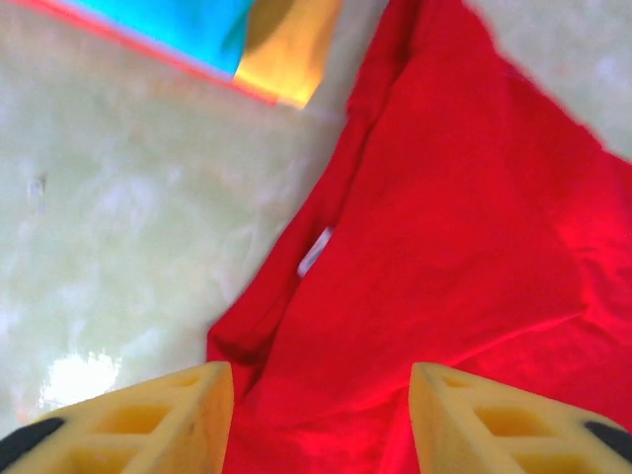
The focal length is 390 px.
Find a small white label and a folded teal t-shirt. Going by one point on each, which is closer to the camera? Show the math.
Small white label: at (314, 252), depth ≈ 20.1 cm
Folded teal t-shirt: at (168, 20), depth ≈ 13.8 cm
Comparison: 13.8 < 20.1
Answer: folded teal t-shirt
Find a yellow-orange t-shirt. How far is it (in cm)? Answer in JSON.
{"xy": [286, 49], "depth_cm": 17.0}
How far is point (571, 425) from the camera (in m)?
0.063
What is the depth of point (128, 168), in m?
0.191
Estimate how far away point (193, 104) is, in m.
0.199
